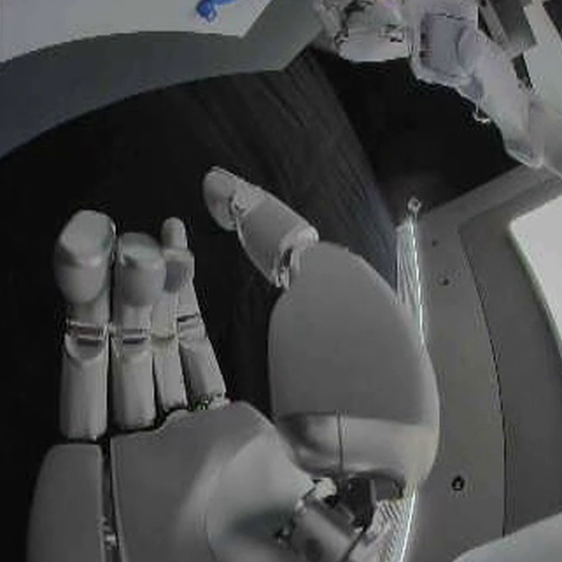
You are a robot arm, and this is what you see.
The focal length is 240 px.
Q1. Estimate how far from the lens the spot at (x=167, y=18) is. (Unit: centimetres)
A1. Roughly 18.0 centimetres.

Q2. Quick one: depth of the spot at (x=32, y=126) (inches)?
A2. Roughly 5.2 inches.

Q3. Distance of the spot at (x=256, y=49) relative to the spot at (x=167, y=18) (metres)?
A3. Roughly 0.315 metres.

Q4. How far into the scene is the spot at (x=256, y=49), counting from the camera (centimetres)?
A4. Roughly 43.1 centimetres.

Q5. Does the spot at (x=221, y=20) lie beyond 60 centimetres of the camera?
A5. No.

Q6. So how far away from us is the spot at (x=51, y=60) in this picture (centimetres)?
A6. Roughly 10.3 centimetres.

